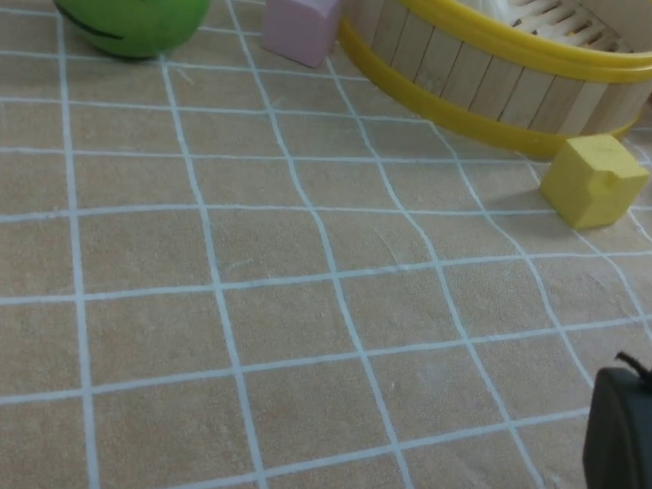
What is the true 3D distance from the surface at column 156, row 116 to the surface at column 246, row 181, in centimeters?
5.5 centimeters
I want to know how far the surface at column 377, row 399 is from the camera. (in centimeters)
24.4 centimeters
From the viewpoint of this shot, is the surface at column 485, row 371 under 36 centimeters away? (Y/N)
Y
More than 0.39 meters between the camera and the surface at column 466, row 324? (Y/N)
N
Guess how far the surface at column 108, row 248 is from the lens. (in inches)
10.3 inches
